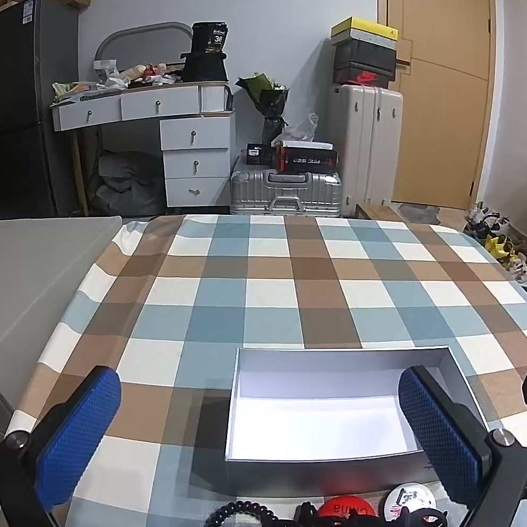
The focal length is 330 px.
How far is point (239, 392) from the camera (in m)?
0.266
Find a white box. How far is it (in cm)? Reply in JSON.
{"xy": [316, 423], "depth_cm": 25.2}
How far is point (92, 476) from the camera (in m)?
0.196
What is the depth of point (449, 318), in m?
0.370
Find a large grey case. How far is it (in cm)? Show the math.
Position in the image: (257, 188)
Opposite edges: (230, 183), (341, 187)
Size in the image = √((341 - 230)² + (187 - 183)²) = 111 px
True size ≈ 46.0 cm
Depth = focal length × true size / size in the image = 330 × 46.0 / 111 = 136.8 cm
